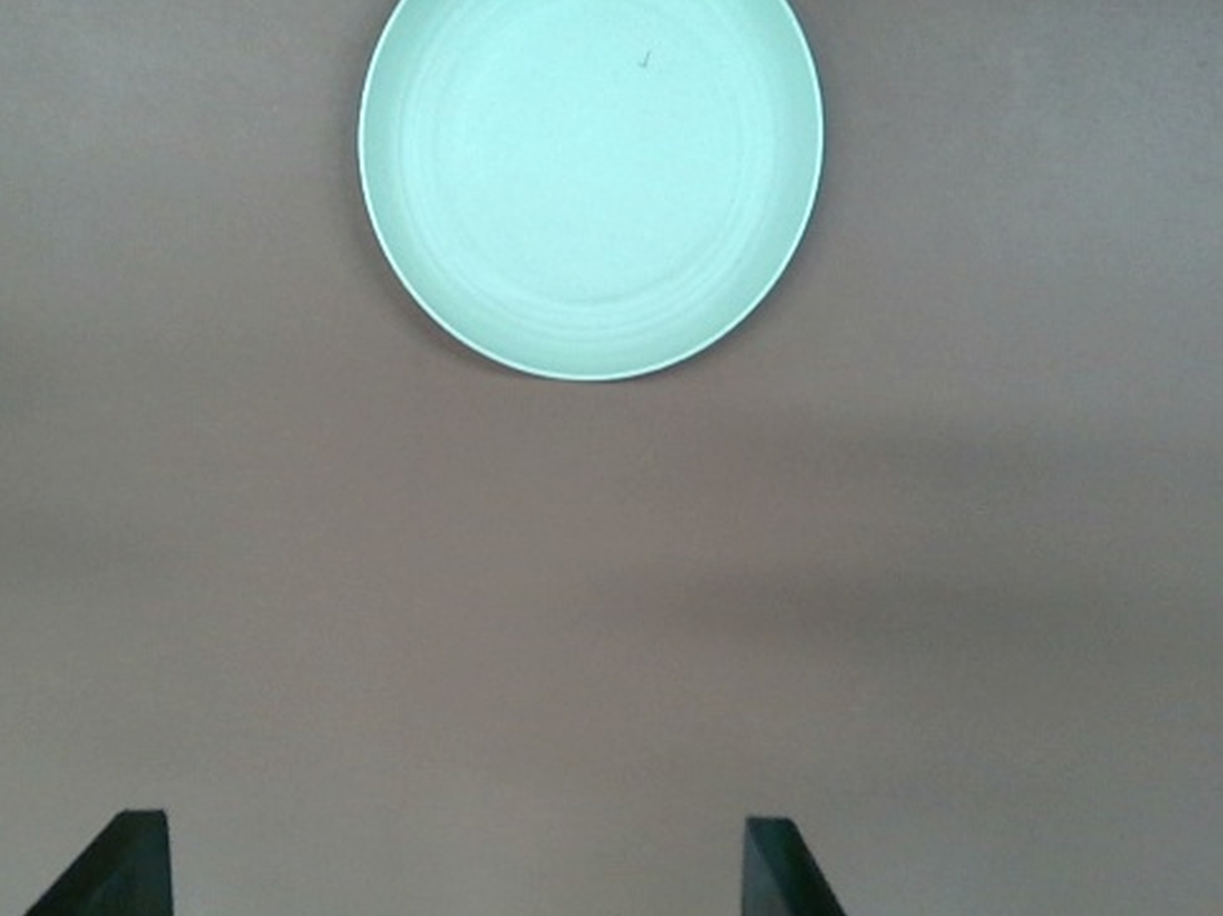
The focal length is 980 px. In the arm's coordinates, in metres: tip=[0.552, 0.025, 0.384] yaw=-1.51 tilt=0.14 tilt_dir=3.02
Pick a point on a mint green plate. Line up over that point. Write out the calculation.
Mint green plate: pixel (587, 142)
Spot straight below the gripper: (520, 414)
Error right in the image: about 0.036 m
Error up in the image: about 0.141 m
Image right, in the arm's axes = (cos(yaw), sin(yaw)) = (cos(-1.51), sin(-1.51)) = (0.061, -0.998)
Image up, in the arm's axes = (-sin(yaw), cos(yaw)) = (0.998, 0.061)
Move = error right * image right + error up * image up = 0.036 * (0.061, -0.998) + 0.141 * (0.998, 0.061) = (0.143, -0.027) m
Target = tip + move = (0.552, 0.025) + (0.143, -0.027) = (0.695, -0.002) m
Distance to move = sqrt(0.143^2 + (-0.027)^2) = 0.146 m
Lined up before moving (within 0.02 m)? 0.146 >= 0.02, so no
